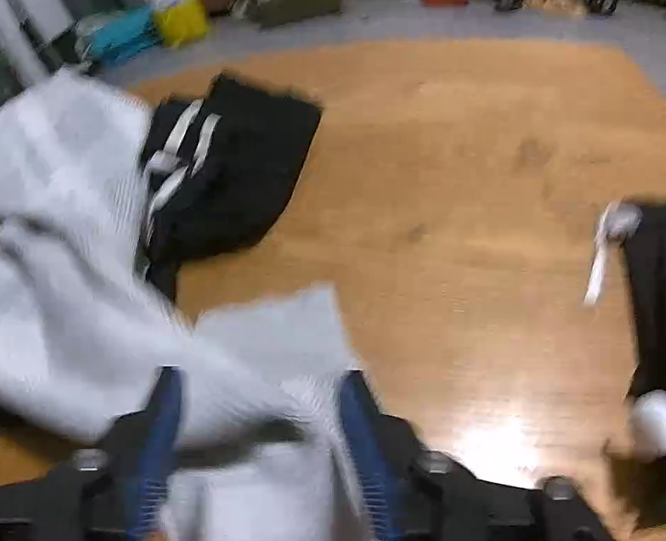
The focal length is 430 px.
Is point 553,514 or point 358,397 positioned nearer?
point 553,514

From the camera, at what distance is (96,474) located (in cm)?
6.7

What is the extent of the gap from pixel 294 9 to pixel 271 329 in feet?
7.26

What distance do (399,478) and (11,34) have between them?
10.183ft

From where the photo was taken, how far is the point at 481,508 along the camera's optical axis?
6.7 cm

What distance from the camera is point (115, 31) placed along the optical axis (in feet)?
7.22

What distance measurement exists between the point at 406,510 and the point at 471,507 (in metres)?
0.01

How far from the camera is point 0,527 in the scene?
2.02 inches

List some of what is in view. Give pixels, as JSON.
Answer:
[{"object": "black clothes", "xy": [251, 153]}, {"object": "light grey garment", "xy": [60, 224]}, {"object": "table", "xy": [497, 210]}]

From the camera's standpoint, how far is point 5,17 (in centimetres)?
177.4

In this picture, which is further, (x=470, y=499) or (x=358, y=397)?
(x=358, y=397)

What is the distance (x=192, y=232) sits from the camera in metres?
0.34

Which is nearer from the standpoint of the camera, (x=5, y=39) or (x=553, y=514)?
(x=553, y=514)

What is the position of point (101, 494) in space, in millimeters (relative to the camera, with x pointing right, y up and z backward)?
(-42, -44, -66)

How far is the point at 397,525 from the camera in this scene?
66mm

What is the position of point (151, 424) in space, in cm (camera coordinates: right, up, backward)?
(-4.1, -3.6, -8.8)

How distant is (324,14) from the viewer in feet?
6.62
